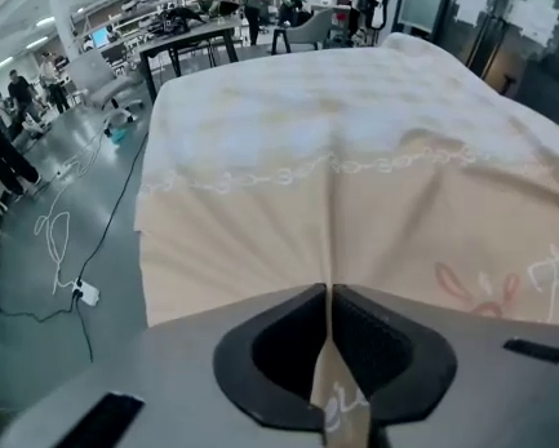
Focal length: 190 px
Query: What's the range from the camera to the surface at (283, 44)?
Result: 1189 mm
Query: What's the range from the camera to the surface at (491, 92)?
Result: 198 mm
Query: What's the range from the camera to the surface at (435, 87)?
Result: 221 mm
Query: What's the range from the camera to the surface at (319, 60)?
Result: 284 mm
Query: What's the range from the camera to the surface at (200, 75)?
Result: 279 mm
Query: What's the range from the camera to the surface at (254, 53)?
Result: 2572 mm
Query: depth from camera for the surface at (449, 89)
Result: 214 mm
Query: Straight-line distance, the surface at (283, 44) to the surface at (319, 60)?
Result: 1439 mm
